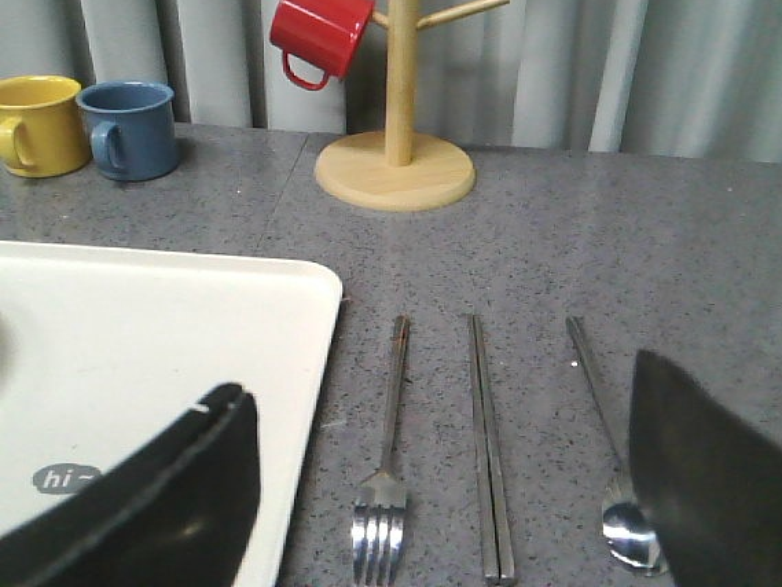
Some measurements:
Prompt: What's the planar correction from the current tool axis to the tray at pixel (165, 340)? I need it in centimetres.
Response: left by 17.1 centimetres and down by 13.3 centimetres

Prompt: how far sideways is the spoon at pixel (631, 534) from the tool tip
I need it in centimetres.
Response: right by 8.9 centimetres

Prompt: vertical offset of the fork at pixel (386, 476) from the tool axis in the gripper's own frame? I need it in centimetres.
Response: down by 16.1 centimetres

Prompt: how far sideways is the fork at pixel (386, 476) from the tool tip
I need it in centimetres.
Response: left by 2.9 centimetres

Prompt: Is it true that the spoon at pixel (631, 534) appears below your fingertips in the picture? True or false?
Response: true

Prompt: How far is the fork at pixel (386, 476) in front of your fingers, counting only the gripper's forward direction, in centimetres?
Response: 18.2 centimetres

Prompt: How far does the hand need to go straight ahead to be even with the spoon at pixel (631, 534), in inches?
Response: 6.2 inches

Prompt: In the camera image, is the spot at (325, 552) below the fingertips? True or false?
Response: true

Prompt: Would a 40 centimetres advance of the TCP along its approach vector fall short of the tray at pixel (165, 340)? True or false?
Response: false

